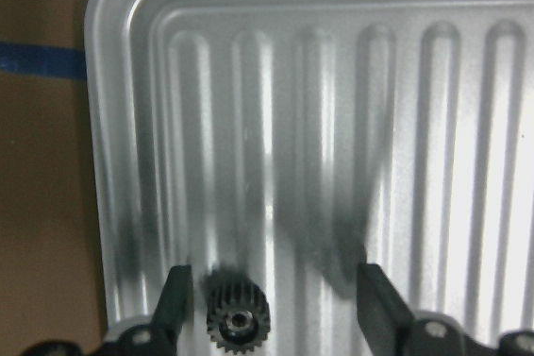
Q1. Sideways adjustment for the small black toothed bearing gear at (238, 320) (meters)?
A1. 0.013m left

